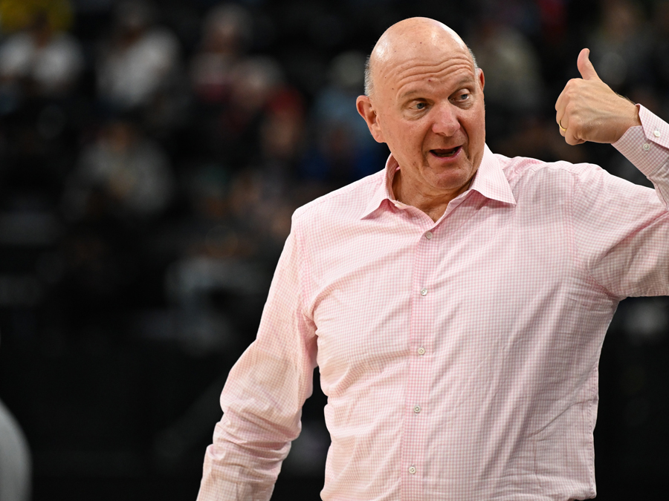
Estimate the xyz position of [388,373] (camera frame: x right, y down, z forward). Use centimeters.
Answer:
(12, 27, 461)

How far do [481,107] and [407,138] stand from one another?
18cm

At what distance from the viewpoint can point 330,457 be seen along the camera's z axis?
16.1ft

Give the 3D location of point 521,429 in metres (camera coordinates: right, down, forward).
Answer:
(0.39, 0.37, 4.38)

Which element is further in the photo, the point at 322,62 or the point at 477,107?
the point at 322,62

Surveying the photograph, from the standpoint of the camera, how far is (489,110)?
16.5 metres

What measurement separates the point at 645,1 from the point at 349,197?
46.3ft

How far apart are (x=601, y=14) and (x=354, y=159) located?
3.24 m

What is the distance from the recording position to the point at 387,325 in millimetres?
4640

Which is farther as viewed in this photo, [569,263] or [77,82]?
[77,82]

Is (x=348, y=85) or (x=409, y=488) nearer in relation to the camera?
(x=409, y=488)

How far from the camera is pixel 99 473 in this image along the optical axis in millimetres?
13210

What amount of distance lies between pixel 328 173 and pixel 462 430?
1175cm

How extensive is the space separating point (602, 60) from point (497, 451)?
1303cm

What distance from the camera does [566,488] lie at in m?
4.38

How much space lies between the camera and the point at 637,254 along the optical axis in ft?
14.4

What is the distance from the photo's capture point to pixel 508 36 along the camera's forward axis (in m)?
17.4

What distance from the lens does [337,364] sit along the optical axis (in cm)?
478

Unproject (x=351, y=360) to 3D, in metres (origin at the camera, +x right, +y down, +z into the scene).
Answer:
(0.04, 0.24, 4.71)

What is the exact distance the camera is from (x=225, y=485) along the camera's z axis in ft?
16.5

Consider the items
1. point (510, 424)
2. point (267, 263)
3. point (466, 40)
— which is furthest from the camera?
point (466, 40)

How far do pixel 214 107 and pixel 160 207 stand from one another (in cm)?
105

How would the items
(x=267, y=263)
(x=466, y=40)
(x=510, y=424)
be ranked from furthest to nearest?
(x=466, y=40) → (x=267, y=263) → (x=510, y=424)
